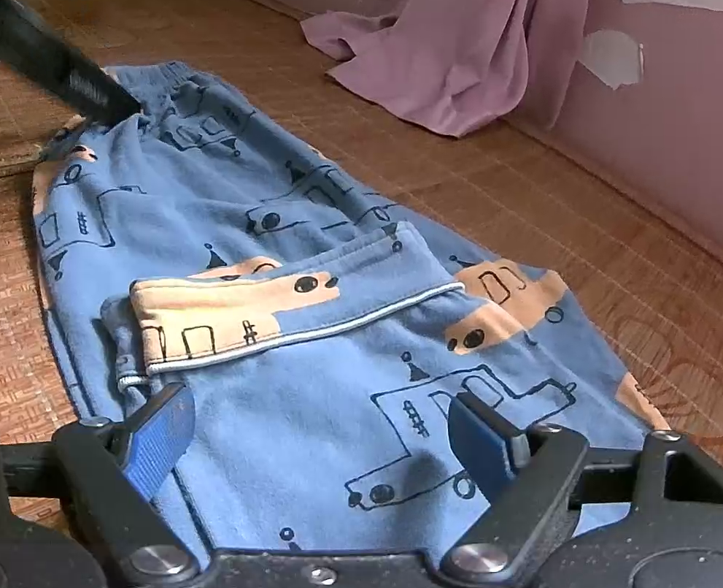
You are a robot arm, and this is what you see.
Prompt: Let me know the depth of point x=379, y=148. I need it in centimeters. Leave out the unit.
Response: 37.7

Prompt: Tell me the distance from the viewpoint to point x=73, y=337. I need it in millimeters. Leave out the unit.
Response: 167

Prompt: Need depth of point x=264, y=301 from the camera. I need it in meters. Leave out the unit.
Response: 0.190

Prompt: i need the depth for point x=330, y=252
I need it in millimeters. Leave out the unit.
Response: 223

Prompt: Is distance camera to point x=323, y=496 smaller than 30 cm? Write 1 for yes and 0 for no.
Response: 1

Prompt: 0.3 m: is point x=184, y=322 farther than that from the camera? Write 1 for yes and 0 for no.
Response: 0

